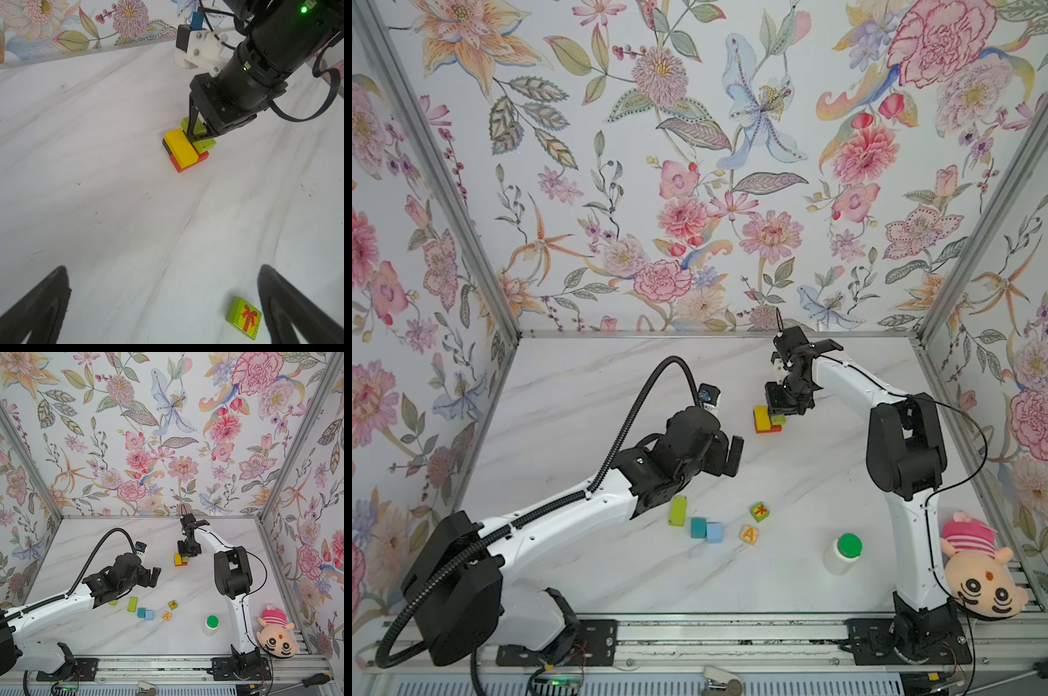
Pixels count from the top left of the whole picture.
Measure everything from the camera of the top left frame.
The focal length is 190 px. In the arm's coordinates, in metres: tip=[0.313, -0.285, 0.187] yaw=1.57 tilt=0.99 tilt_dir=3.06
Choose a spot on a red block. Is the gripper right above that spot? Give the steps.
Red block: at (203, 156)
Going straight down, the gripper lands at: (146, 283)
Error right in the image ≈ 0.089 m
Error up in the image ≈ 0.174 m
Image right, in the arm's axes = (cos(yaw), sin(yaw)) = (cos(1.57), sin(1.57)) = (0.001, 1.000)
Image up, in the arm's axes = (-sin(yaw), cos(yaw)) = (-1.000, 0.001)
Move = error right × image right + error up × image up = 0.089 × (0.001, 1.000) + 0.174 × (-1.000, 0.001) = (-0.174, 0.089) m
New position = tip + move = (0.313, -0.285) + (-0.174, 0.089) = (0.139, -0.196) m
Distance to move = √((-0.174)² + 0.089²) = 0.195 m
Lined up (within 0.02 m)? 0.195 ≥ 0.02, so no
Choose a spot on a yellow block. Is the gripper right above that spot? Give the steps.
Yellow block: at (181, 147)
Going straight down, the gripper lands at: (146, 283)
Error right in the image ≈ 0.047 m
Error up in the image ≈ 0.176 m
Image right, in the arm's axes = (cos(yaw), sin(yaw)) = (cos(1.57), sin(1.57)) = (0.001, 1.000)
Image up, in the arm's axes = (-sin(yaw), cos(yaw)) = (-1.000, 0.001)
Move = error right × image right + error up × image up = 0.047 × (0.001, 1.000) + 0.176 × (-1.000, 0.001) = (-0.176, 0.047) m
New position = tip + move = (0.313, -0.285) + (-0.176, 0.047) = (0.137, -0.238) m
Distance to move = √((-0.176)² + 0.047²) = 0.182 m
Lined up (within 0.02 m)? 0.182 ≥ 0.02, so no
